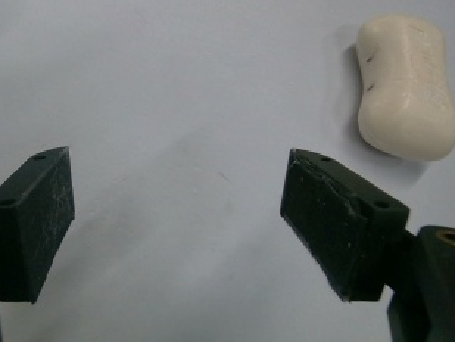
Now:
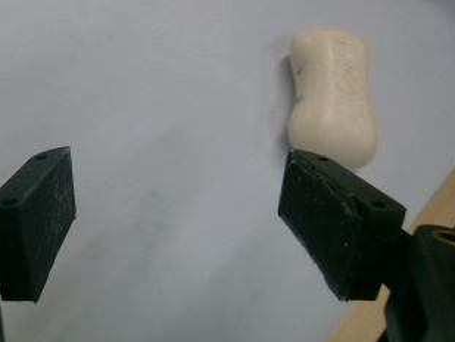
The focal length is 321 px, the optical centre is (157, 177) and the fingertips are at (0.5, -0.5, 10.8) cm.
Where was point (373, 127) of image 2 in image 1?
out of view
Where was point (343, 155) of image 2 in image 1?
[423, 144]
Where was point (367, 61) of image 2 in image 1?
[444, 49]
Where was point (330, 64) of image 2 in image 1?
[408, 51]
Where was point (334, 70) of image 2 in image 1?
[413, 57]
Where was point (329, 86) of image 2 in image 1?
[408, 73]
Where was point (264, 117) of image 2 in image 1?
[330, 105]
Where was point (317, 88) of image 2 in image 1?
[393, 75]
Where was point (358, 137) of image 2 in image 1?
[440, 126]
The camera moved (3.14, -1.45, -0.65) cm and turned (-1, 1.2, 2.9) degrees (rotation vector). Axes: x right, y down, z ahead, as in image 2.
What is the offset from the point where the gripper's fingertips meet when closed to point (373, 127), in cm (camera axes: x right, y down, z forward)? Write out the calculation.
Same point in image 1: out of view, so can't triangulate
Estimated depth ~ 17.3 cm
Right of the camera = (x - centre x) * depth / focal length = (373 - 157) * 17.3 / 321 = 11.6 cm
Down from the camera = (y - centre y) * depth / focal length = (127 - 177) * 17.3 / 321 = -2.7 cm
From the fingertips = (right, down, depth) - fingertips = (11.6, -2.7, 17.3) - (0.5, -0.5, 10.8) = (11.1, -2.2, 6.5) cm
Between the fingers? no
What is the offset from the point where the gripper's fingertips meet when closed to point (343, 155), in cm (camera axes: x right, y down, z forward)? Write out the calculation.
Same point in image 1: (423, 144)
Lens distortion: small
With the camera's turn undone = (423, 144) rotated by (1, -1.2, -2.9) degrees = (410, 126)
Shift in x = 410 - 343 = 67 px
Pixels from centre = 410 - 157 = 253 px
Depth = (focal length * move right - pixels from centre * move ahead) / shift = (321 * 3.14 - 253 * (-0.65)) / 67 = (1007.94 - (-164.45)) / 67 = 1172.39 / 67 = 17.5 cm
Right of the camera = (x - centre x) * depth / focal length = (343 - 157) * 17.5 / 321 = 10.1 cm
Down from the camera = (y - centre y) * depth / focal length = (155 - 177) * 17.5 / 321 = -1.2 cm
From the fingertips = (right, down, depth) - fingertips = (10.1, -1.2, 17.5) - (0.5, -0.5, 10.8) = (9.6, -0.7, 6.7) cm
Between the fingers? no
